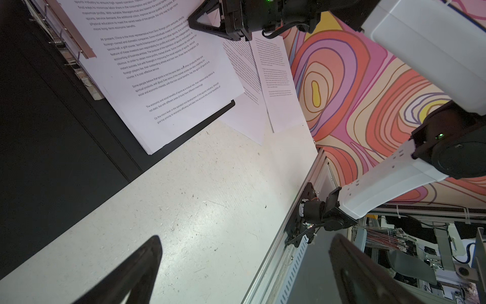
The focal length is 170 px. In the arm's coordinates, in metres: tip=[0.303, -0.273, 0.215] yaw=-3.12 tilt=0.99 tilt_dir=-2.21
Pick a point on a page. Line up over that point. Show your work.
Page: at (164, 78)
Going straight down, the gripper lands at: (141, 217)
Offset right in the picture ≈ 0.005 m
Offset up in the picture ≈ 0.208 m
Picture right, in the arm's axes = (cos(yaw), sin(yaw)) = (cos(-3.12), sin(-3.12)) = (-1.000, -0.022)
Picture up, in the arm's axes = (-sin(yaw), cos(yaw)) = (0.022, -1.000)
Move = offset right · picture right + offset up · picture up = 0.005 · (-1.000, -0.022) + 0.208 · (0.022, -1.000) = (0.000, -0.208) m
New position = tip + move = (0.303, -0.273) + (0.000, -0.208) = (0.303, -0.481) m
Distance to move = √(0.000² + (-0.208)²) = 0.208 m
Already lined up (within 0.02 m)? 0.208 ≥ 0.02, so no
